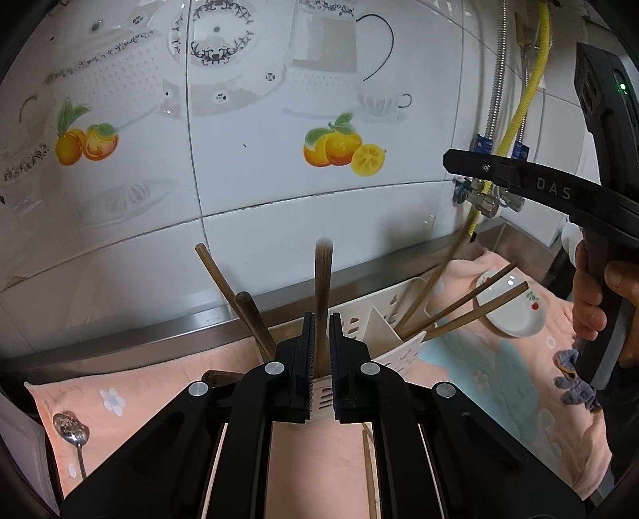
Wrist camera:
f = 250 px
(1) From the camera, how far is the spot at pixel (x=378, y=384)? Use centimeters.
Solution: Around 7.0 centimeters
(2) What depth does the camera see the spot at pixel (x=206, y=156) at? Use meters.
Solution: Around 0.171 meters
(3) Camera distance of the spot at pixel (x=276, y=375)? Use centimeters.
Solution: Around 7.5 centimeters
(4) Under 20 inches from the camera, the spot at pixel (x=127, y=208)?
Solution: Yes
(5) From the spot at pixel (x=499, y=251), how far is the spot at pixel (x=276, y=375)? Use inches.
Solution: Around 26.4 inches
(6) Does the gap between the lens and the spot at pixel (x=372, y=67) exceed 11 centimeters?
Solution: Yes
